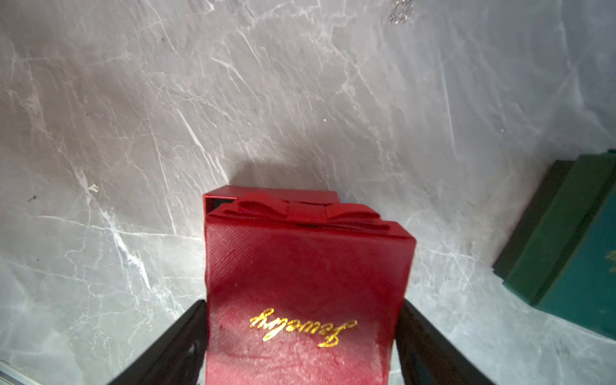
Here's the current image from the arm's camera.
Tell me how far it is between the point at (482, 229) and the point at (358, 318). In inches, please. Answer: 4.8 inches.
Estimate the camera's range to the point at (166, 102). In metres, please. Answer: 0.153 metres.
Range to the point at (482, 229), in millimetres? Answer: 151 millimetres.
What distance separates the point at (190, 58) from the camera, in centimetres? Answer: 14.7 centimetres.
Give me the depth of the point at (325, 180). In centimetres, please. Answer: 15.4 centimetres.
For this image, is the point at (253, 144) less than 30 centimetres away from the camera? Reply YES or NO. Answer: YES.
